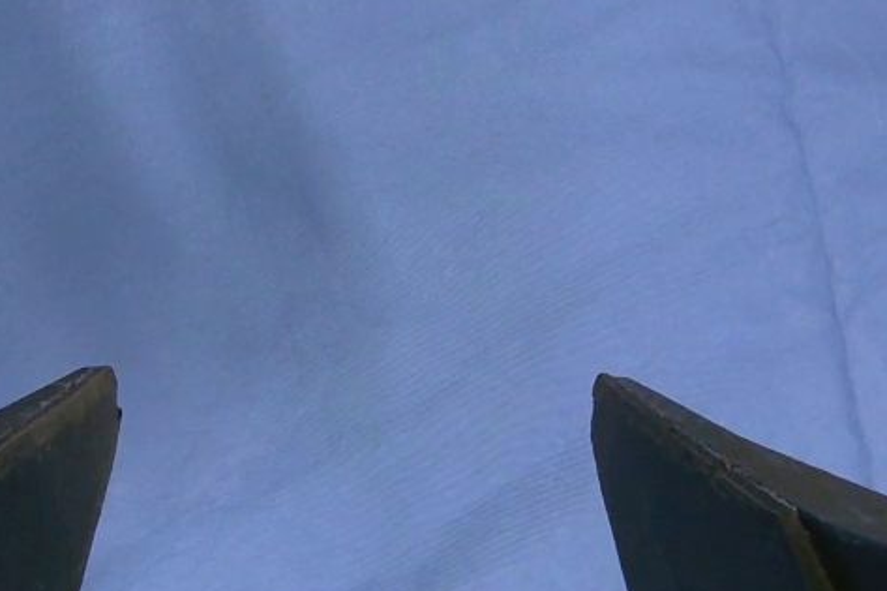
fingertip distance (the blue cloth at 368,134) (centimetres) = 10.2
